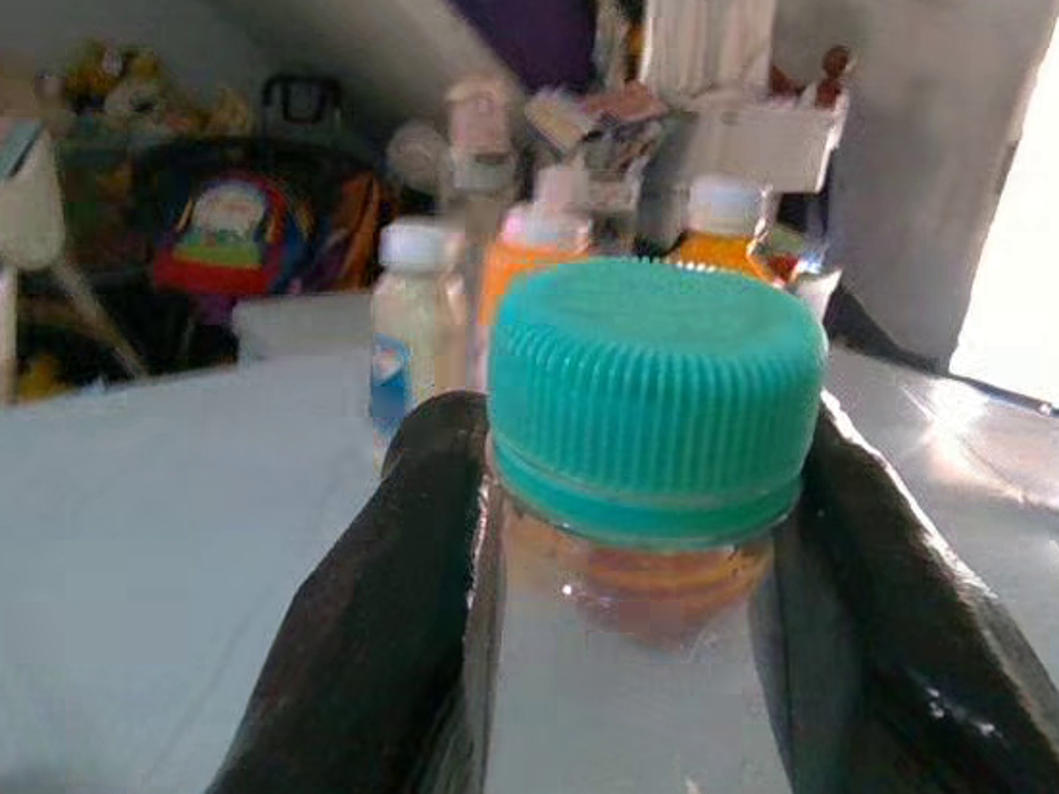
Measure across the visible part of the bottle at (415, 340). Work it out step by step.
Real size ~ 4.7 cm
Opposite edges: (372, 340), (463, 342)
Apparent size = sqrt((463 - 372)**2 + (342 - 340)**2) = 91 px
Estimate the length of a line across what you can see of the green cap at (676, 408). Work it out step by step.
Real size ~ 2.9 cm
Opposite edges: (490, 383), (812, 427)
Apparent size = sqrt((812 - 490)**2 + (427 - 383)**2) = 325 px
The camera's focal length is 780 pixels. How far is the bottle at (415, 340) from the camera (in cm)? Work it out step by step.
Distance = focal length * real size / apparent size = 780 * 4.7 / 91 = 40.3 cm
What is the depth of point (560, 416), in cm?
6.5
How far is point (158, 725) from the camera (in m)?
0.278
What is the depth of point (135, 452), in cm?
45.0
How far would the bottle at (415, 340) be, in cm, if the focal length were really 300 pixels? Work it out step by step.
Distance = focal length * real size / apparent size = 300 * 4.7 / 91 = 15.5 cm
